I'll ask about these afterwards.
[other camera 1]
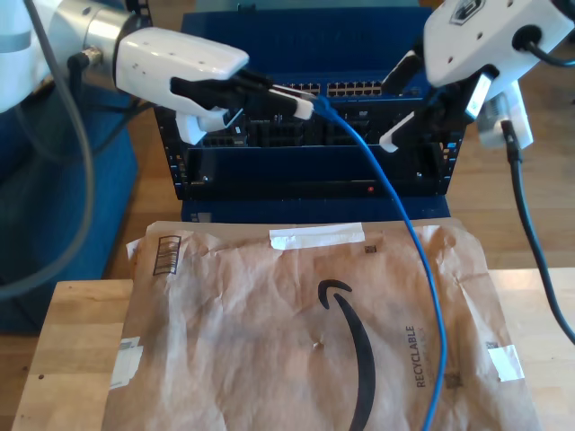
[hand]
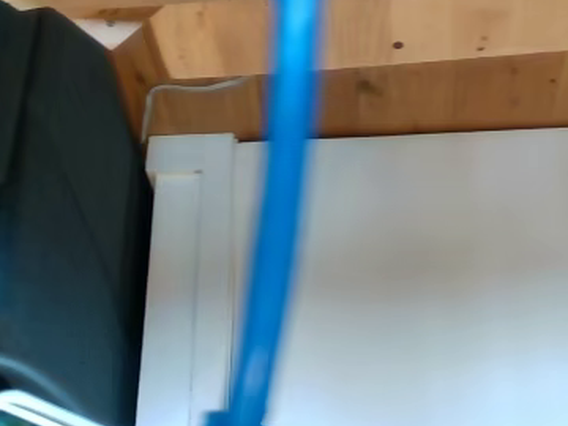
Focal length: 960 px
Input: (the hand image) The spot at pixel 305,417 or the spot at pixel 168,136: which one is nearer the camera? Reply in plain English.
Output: Of the two, the spot at pixel 305,417 and the spot at pixel 168,136, the one nearest the camera is the spot at pixel 305,417.
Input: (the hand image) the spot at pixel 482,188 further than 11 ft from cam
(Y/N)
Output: N
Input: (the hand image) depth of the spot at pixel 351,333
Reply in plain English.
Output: The spot at pixel 351,333 sits 6.2 ft from the camera.
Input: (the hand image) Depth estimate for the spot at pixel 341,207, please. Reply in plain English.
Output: From the lens, the spot at pixel 341,207 is about 6.7 ft away.
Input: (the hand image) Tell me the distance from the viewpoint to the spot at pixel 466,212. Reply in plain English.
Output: The estimated depth of the spot at pixel 466,212 from the camera is 6.7 ft.
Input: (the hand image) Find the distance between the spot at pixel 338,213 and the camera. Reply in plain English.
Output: From where the picture was taken, the spot at pixel 338,213 is about 6.7 ft away.
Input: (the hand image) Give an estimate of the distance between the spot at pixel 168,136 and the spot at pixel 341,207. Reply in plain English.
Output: The direct distance between the spot at pixel 168,136 and the spot at pixel 341,207 works out to 1.4 ft.
